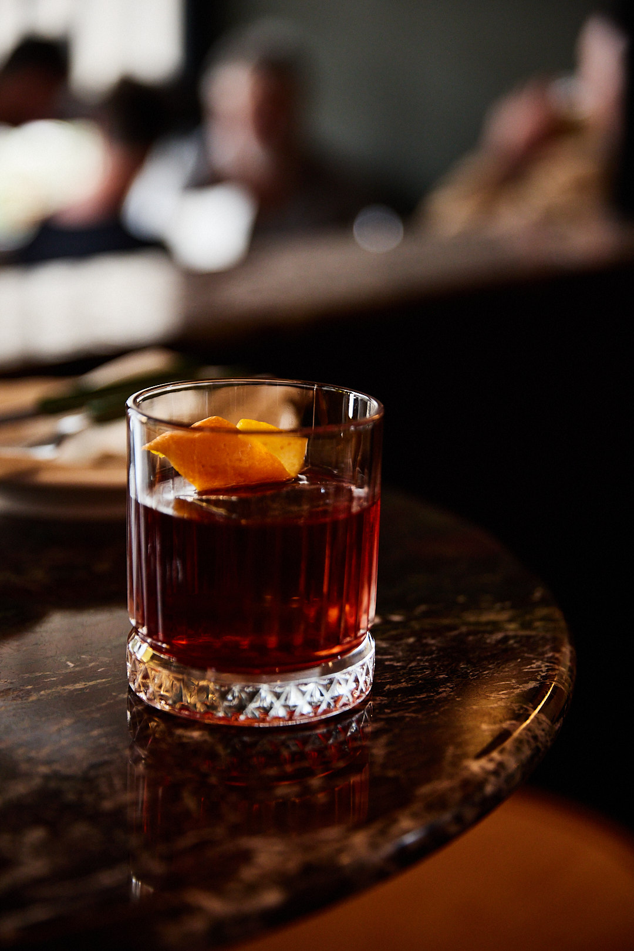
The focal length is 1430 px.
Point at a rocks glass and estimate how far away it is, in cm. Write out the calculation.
Position in the image: (253, 550)
Edges: (250, 724), (256, 378)
Apparent span = sqrt((256 - 250)^2 + (724 - 378)^2) = 346 px
Real span ≈ 11.4 cm
Depth = focal length * real span / apparent span = 1430 * 11.4 / 346 = 47.1 cm
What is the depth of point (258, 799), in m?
0.43
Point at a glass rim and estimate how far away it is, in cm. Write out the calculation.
Position in the image: (251, 383)
Edges: (127, 400), (382, 409)
Apparent span = sqrt((382 - 127)^2 + (409 - 400)^2) = 255 px
Real span ≈ 8.8 cm
Depth = focal length * real span / apparent span = 1430 * 8.8 / 255 = 49.3 cm
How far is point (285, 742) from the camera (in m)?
0.45
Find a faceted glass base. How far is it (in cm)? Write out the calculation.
Position in the image: (249, 691)
Edges: (130, 684), (369, 691)
Apparent span = sqrt((369 - 130)^2 + (691 - 684)^2) = 239 px
Real span ≈ 7.8 cm
Depth = focal length * real span / apparent span = 1430 * 7.8 / 239 = 46.7 cm
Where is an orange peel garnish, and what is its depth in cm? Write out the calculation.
Position in the image: (231, 452)
Edges: (144, 447), (303, 457)
Apparent span = sqrt((303 - 144)^2 + (457 - 447)^2) = 159 px
Real span ≈ 5.2 cm
Depth = focal length * real span / apparent span = 1430 * 5.2 / 159 = 46.8 cm
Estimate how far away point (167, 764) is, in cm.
44.3
